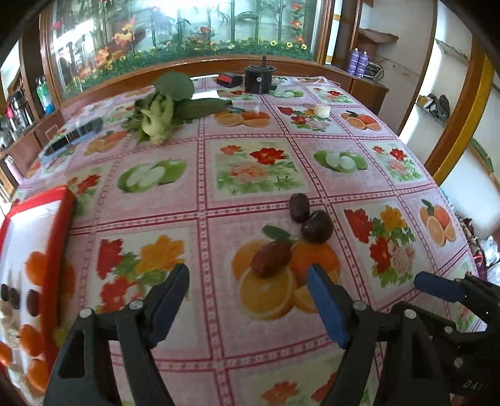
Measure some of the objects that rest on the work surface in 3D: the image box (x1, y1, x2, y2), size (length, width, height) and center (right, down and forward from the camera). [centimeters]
- brown date fruit: [251, 240, 292, 277]; [3.2, 2.0, 1.5]; [1.6, 4.2, 13.6] cm
- brown date fruit: [301, 210, 333, 244]; [2.5, 2.2, 2.0]; [5.6, 2.3, 15.1] cm

